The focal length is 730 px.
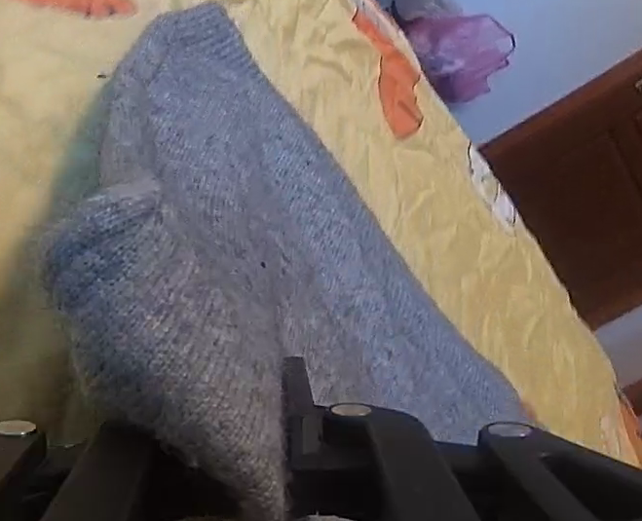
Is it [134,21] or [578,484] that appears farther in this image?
[134,21]

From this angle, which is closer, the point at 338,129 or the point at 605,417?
the point at 338,129

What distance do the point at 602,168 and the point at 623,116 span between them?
0.212 m

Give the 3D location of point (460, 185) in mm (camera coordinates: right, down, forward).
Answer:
(119, -63, 611)

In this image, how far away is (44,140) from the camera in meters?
0.211

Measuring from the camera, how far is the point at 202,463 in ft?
0.325

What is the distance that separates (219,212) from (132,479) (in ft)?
0.350

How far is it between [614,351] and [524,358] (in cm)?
236.9

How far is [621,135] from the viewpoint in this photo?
7.970ft

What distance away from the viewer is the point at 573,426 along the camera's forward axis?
24.36 inches

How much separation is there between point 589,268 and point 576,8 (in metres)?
1.003

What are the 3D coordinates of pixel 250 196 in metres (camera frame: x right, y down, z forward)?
(-0.019, -0.018, 0.199)

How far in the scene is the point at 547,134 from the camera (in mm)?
2464

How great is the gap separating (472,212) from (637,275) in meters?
2.370

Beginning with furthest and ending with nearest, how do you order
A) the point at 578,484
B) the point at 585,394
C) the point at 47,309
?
the point at 585,394
the point at 47,309
the point at 578,484

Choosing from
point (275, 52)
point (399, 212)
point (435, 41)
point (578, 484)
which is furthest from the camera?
point (435, 41)

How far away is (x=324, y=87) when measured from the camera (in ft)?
1.525

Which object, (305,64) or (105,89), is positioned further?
(305,64)

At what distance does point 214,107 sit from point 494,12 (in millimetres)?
2317

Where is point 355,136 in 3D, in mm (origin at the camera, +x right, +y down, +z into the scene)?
(23, -81, 473)

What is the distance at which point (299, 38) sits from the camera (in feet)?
1.535

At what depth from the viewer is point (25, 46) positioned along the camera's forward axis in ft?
0.730

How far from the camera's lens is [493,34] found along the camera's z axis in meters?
2.036
